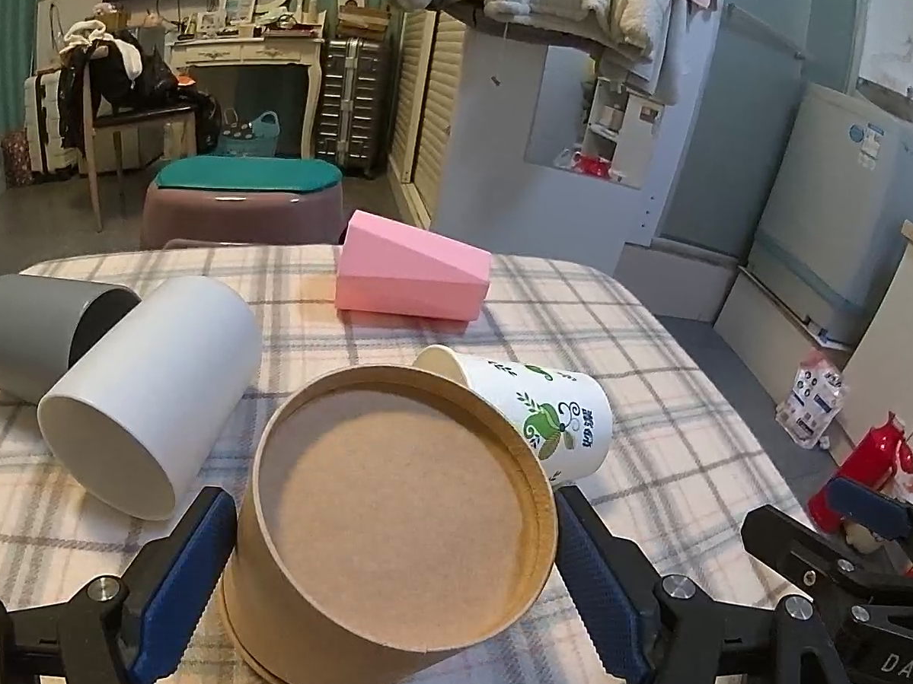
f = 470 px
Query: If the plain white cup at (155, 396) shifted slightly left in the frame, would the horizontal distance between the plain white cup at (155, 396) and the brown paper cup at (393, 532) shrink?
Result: No
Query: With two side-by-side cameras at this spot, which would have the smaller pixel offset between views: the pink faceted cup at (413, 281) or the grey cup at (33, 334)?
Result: The pink faceted cup
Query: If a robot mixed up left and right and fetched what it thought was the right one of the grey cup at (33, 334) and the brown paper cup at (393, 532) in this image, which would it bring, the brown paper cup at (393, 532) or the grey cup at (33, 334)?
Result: The grey cup
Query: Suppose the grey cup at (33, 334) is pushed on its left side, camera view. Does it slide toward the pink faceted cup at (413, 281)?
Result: Yes
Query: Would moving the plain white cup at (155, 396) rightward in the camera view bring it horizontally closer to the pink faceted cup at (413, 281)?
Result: Yes
